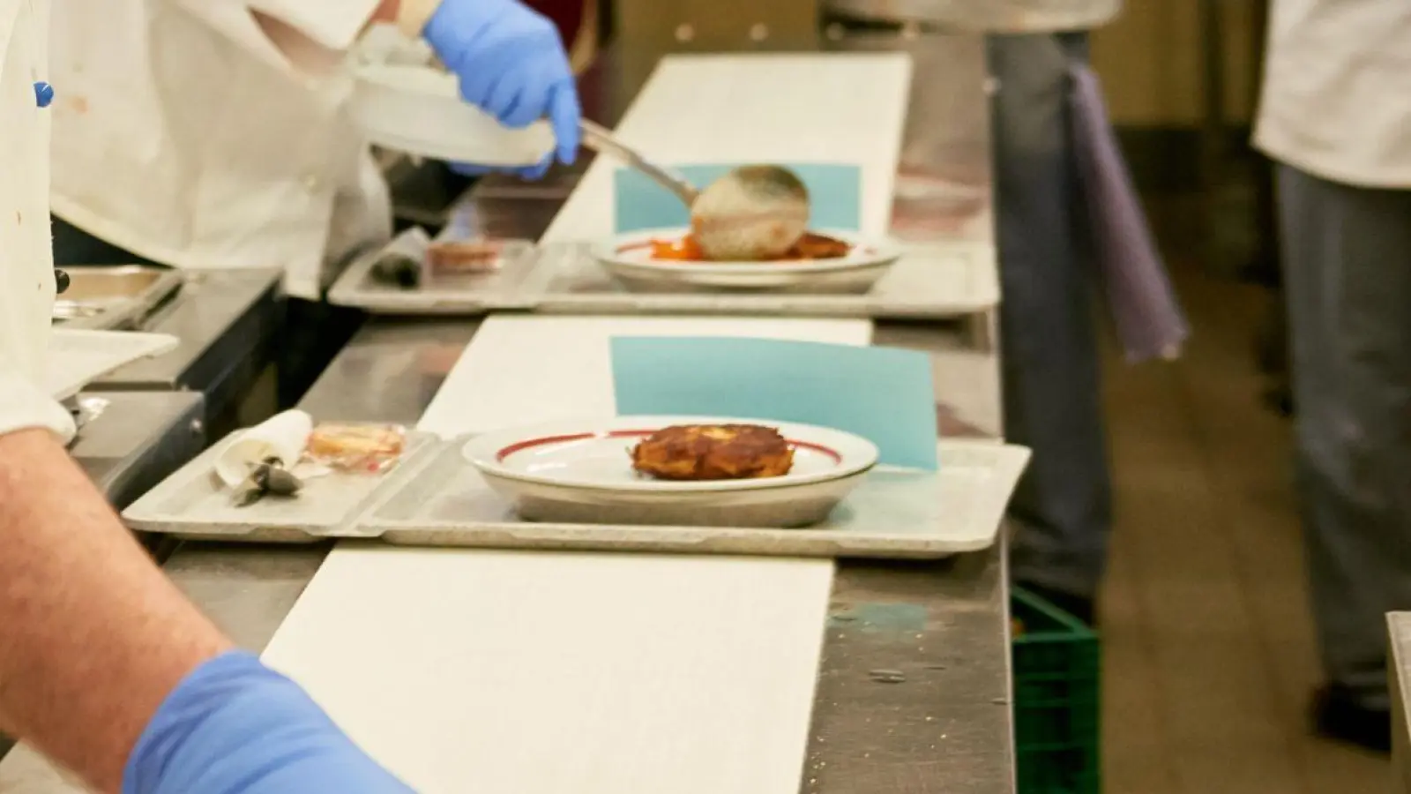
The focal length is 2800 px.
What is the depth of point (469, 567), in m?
1.594
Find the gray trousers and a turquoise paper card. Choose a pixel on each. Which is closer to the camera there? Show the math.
Gray trousers: at (1048, 318), depth ~ 335.5 cm
Turquoise paper card: at (787, 387), depth ~ 175.6 cm
Comparison: 175.6 < 335.5
Closer: turquoise paper card
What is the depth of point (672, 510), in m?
1.614
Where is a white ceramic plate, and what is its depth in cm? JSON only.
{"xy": [632, 496], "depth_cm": 160.3}
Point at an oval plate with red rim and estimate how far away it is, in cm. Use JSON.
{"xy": [623, 434], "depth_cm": 173.9}
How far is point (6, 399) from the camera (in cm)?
131.0
